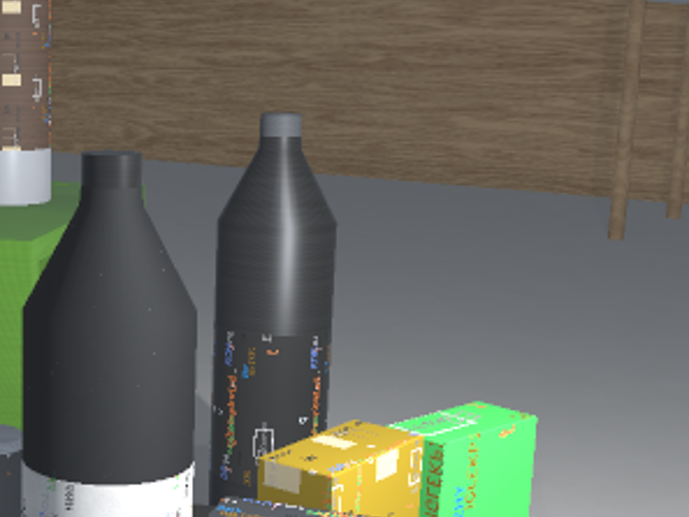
[request] Which sits in front relative to the camera, the bottle seen at (110, 467) or the surface at (462, 453)?
[reply] The bottle seen at (110, 467)
[request] How far from the camera would you say the surface at (54, 328) is, in centimetres?
[reply] Approx. 62.4 cm
[request] nearer the camera? the surface at (244, 230) or the surface at (404, 446)
[reply] The surface at (404, 446)
[request] Is it the surface at (121, 490) or the surface at (286, 226) that's farther from the camera?
[reply] The surface at (286, 226)
[request] How far is the surface at (479, 413) from where the picture was taken, in centimetres?
[reply] Approx. 77.7 cm
[request] Roughly how far is the surface at (54, 328) from the bottle seen at (110, 467) in the actual scene, in centimetres?
[reply] Approx. 7.2 cm
